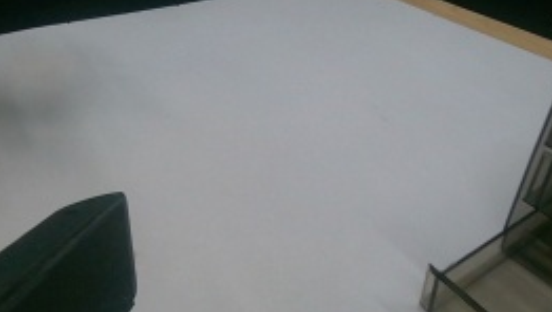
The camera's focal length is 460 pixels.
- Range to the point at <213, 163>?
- 318 mm
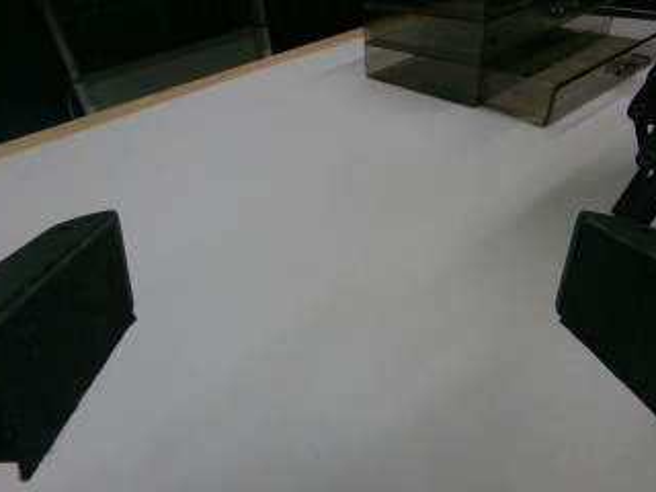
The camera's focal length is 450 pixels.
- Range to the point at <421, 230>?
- 267 mm
